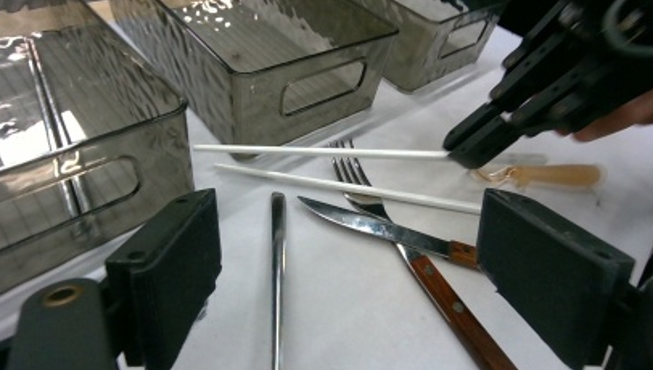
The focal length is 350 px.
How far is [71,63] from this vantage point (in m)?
0.302

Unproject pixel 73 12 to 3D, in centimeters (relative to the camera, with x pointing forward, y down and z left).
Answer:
(26.4, -13.3, 19.5)

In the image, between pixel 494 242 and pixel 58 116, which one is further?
pixel 58 116

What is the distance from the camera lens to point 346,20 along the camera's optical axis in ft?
1.046

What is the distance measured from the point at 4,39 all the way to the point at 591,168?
533 mm

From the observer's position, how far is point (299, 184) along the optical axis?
0.260 metres

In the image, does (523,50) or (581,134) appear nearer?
(581,134)

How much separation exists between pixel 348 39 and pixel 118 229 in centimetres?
25.0

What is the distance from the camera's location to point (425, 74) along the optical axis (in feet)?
1.180

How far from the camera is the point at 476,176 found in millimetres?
297

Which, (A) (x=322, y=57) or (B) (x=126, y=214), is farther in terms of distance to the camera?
(A) (x=322, y=57)

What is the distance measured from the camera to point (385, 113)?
0.335 meters

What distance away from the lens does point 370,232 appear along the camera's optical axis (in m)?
0.234

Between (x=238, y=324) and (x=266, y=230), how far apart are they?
0.202 feet

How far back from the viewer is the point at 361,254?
0.750 feet

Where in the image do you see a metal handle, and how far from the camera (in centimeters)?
[277, 256], 21.0 centimeters

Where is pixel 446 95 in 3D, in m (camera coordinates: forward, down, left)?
(0.376, -0.096, -0.129)
